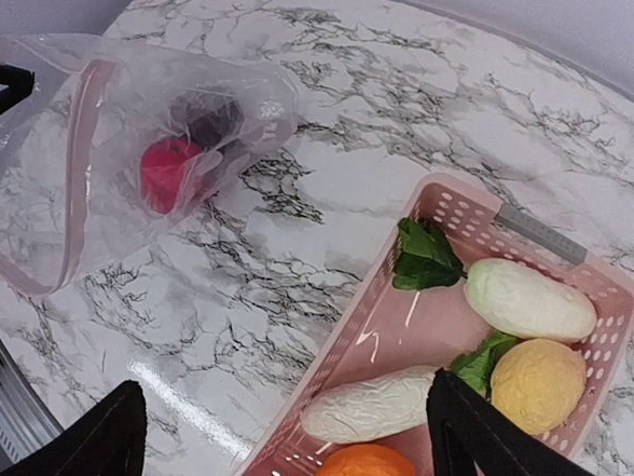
To reach the pink basket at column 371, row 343, the hand has to go right.
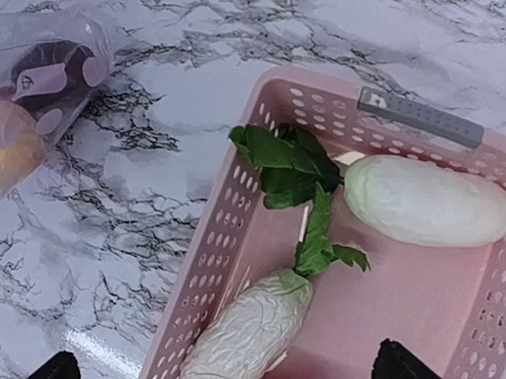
To reach the pink basket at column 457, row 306, the hand has to go right.
